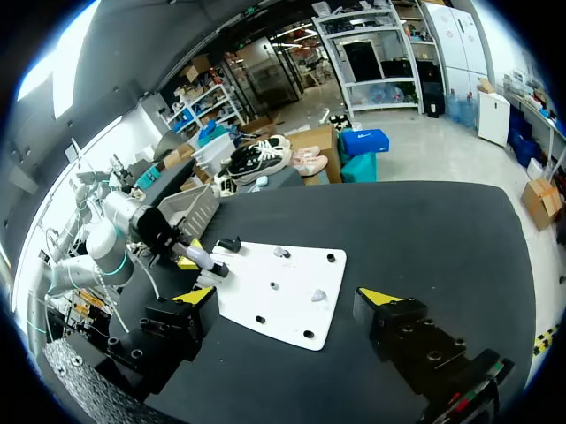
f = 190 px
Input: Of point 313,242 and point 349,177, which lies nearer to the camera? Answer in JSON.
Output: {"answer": "point 313,242"}
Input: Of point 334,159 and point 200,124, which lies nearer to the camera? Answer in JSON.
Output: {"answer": "point 334,159"}
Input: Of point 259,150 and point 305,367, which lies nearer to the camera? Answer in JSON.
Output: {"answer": "point 305,367"}
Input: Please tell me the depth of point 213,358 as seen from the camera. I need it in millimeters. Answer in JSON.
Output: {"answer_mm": 241}
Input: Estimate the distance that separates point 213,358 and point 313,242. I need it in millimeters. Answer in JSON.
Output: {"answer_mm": 280}
